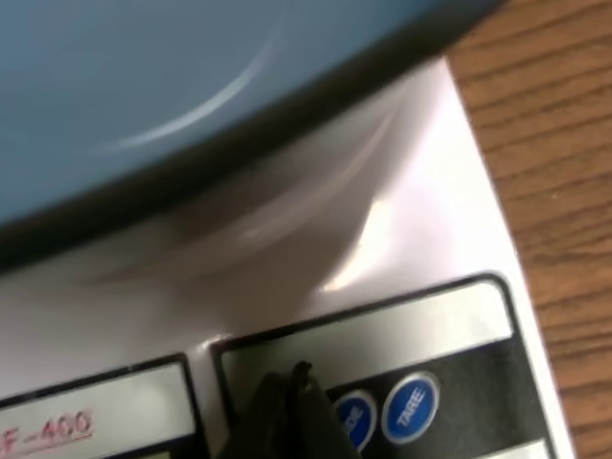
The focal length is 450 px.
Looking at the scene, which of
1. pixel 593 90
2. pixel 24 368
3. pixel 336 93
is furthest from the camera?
pixel 593 90

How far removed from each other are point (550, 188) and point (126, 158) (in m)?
0.117

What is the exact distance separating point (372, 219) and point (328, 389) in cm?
3.9

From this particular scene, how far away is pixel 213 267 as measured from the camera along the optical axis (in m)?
0.099

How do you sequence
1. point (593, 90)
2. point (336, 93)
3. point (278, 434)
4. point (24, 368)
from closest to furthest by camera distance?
1. point (278, 434)
2. point (24, 368)
3. point (336, 93)
4. point (593, 90)

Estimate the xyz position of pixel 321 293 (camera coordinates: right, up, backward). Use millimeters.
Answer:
(3, -14, -100)

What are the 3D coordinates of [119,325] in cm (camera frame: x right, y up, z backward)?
(-4.1, -2.1, -9.6)

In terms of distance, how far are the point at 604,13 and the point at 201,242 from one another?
0.148 m

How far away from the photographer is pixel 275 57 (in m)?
0.118

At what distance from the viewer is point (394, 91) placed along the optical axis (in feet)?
0.372

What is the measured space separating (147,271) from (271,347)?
3.2 centimetres

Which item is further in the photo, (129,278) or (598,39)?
(598,39)

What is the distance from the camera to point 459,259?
10.3 cm

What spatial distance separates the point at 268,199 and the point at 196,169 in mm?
20

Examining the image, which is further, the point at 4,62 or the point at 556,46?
the point at 556,46

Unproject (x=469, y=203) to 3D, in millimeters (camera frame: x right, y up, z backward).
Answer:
(38, 6, -106)

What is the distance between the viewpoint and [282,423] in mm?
80

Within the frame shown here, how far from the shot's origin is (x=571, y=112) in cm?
13.8

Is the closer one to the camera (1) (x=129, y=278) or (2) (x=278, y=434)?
(2) (x=278, y=434)

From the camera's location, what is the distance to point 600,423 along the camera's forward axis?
117 millimetres

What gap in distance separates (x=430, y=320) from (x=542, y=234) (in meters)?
0.052

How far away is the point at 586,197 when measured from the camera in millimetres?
132

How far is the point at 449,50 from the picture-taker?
0.462 feet
